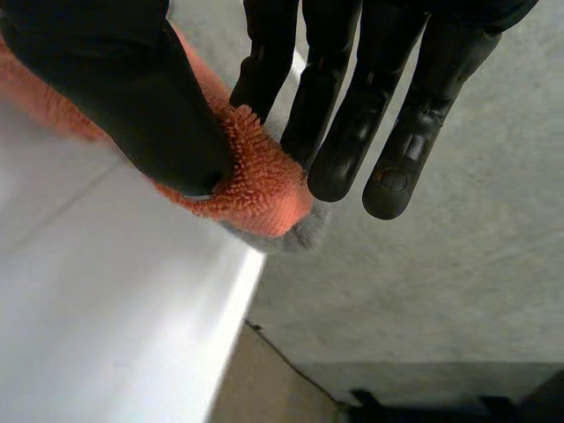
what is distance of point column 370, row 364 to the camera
1121 mm
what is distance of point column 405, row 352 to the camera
1047 mm
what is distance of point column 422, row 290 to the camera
885 mm
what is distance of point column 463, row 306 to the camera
885 mm
